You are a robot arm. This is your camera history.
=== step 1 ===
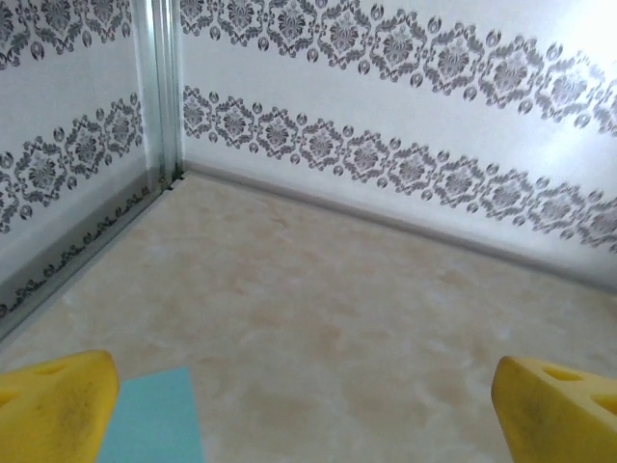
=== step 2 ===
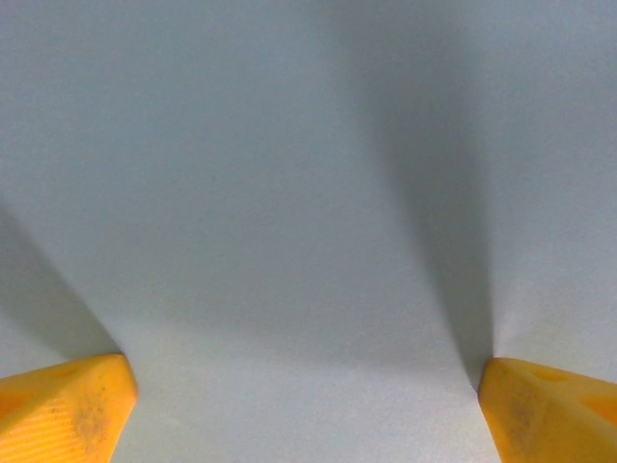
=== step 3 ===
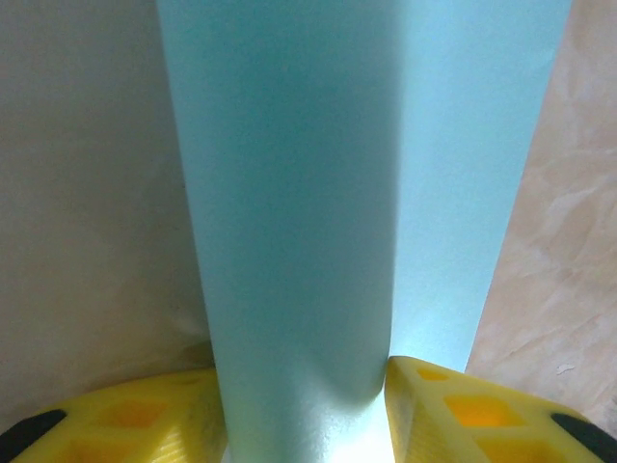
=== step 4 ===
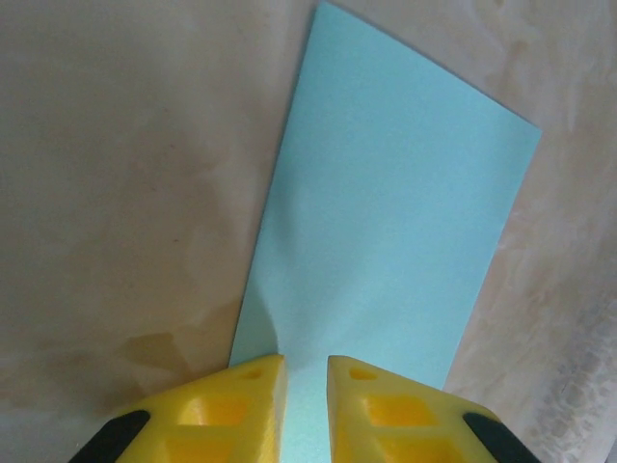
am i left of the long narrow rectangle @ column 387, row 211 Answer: Yes.
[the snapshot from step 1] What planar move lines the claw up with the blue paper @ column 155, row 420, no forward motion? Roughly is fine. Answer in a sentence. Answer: For a straight-on approach to the blue paper @ column 155, row 420, shift the end effector 11 centimeters left and 17 centimeters down.
